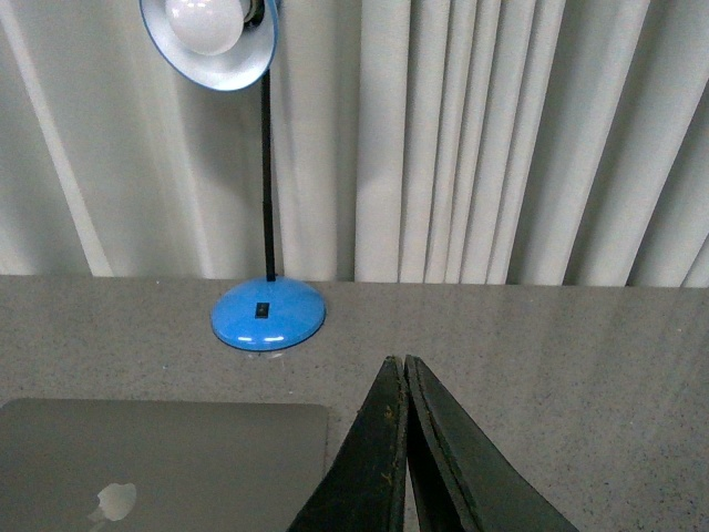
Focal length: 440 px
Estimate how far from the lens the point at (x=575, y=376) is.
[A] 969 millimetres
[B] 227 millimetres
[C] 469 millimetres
[C] 469 millimetres
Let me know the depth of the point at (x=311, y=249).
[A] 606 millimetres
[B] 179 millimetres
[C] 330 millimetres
[A] 606 millimetres
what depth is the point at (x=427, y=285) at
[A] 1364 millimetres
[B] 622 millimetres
[B] 622 millimetres
